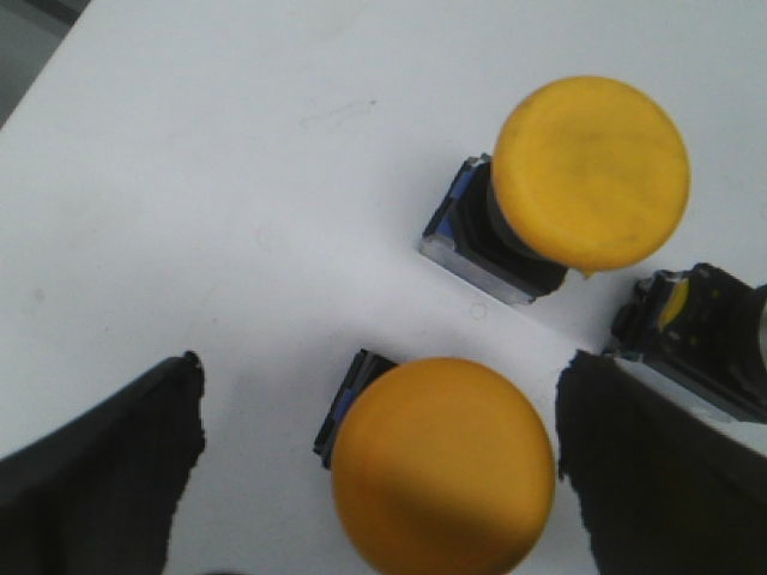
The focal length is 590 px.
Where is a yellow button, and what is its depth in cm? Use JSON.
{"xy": [444, 461], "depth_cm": 9.9}
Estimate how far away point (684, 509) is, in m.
0.08
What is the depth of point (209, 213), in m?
0.17
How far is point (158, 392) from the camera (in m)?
0.10
